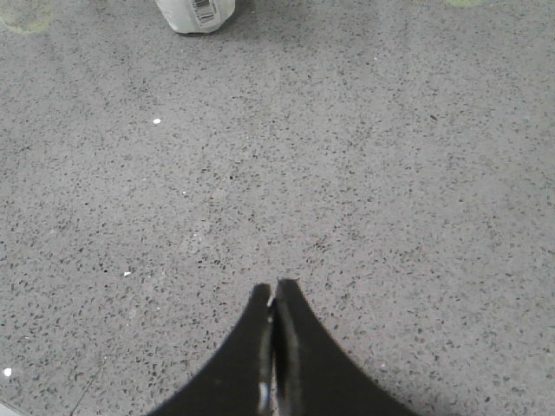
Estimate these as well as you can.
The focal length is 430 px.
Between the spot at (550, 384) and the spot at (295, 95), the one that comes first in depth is the spot at (550, 384).
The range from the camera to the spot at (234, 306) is 24.3 cm.
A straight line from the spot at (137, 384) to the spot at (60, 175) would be 17.2 cm long.
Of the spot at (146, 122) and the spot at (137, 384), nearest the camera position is the spot at (137, 384).
